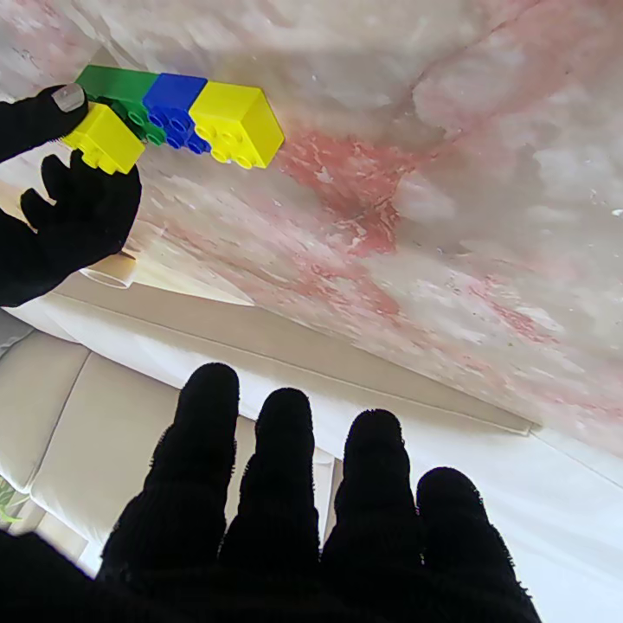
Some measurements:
the yellow brick at (231, 111) broader than 21 millimeters
True or false?

true

which one is more distant the green brick at (116, 87) or the yellow brick at (231, 111)

green brick

